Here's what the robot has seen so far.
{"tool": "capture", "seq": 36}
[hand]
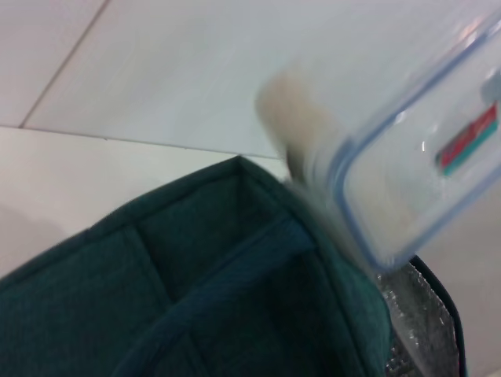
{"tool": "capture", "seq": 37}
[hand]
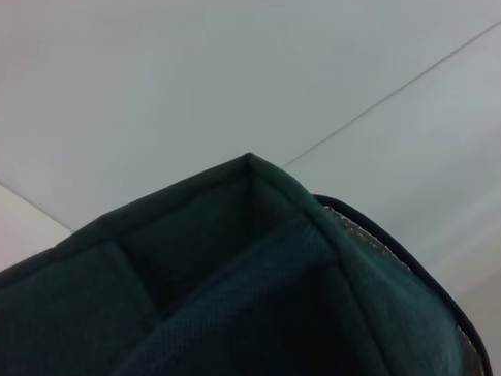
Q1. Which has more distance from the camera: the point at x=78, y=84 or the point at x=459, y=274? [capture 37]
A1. point at x=459, y=274

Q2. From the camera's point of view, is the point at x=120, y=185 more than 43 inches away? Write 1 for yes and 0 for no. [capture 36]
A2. 0

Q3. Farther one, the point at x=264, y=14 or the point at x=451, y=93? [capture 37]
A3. point at x=451, y=93

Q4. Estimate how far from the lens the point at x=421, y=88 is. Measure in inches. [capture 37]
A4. 27.4

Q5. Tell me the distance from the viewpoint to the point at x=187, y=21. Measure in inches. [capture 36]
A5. 16.5

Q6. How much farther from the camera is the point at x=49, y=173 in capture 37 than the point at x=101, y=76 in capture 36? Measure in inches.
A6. 3.7

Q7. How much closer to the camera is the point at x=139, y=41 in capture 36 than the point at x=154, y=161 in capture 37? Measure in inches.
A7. 6.4

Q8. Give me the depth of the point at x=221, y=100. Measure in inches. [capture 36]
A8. 22.2

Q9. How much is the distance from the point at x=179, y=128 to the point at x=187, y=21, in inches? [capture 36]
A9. 6.9

